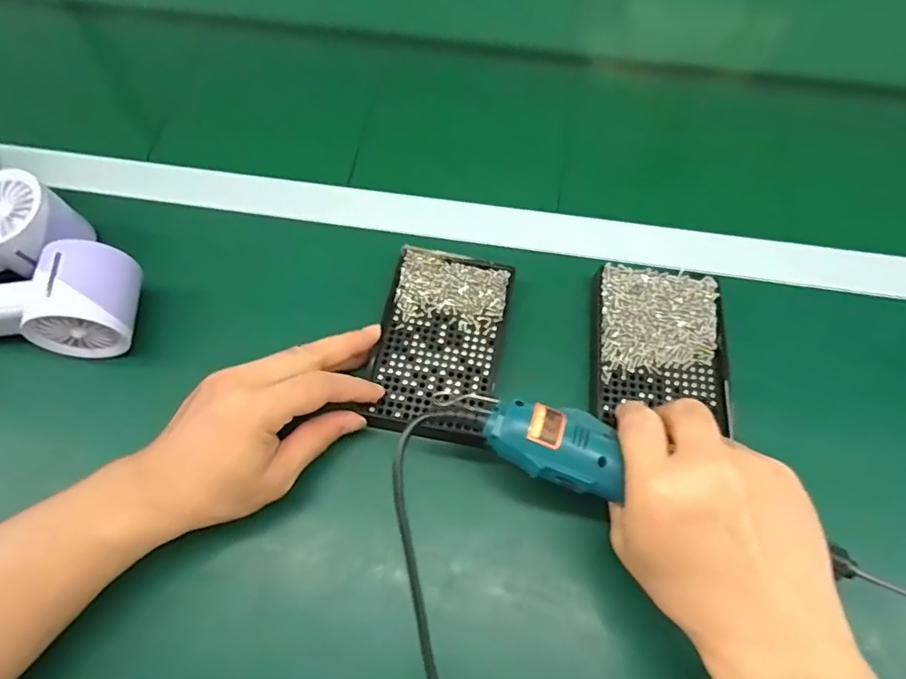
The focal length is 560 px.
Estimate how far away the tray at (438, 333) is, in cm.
39.6
